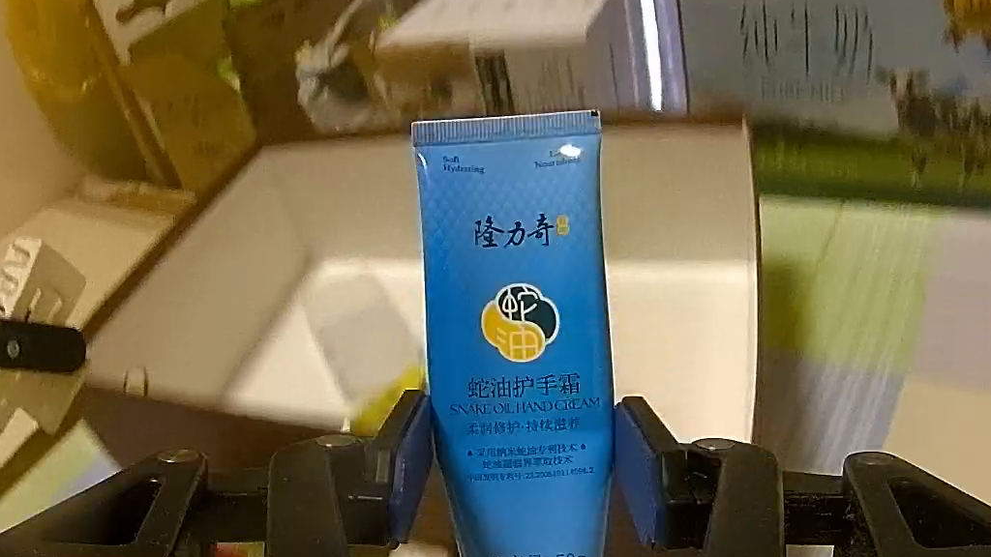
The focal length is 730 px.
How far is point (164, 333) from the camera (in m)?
0.404
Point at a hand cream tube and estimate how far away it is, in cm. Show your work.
Position in the image: (512, 187)
Opposite edges: (427, 370), (610, 358)
Size in the image = √((610 - 427)² + (370 - 358)²) = 183 px
Actual size ≈ 3.5 cm
Depth = focal length × actual size / size in the image = 730 × 3.5 / 183 = 14.0 cm
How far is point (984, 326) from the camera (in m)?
0.381
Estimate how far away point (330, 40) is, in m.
1.180
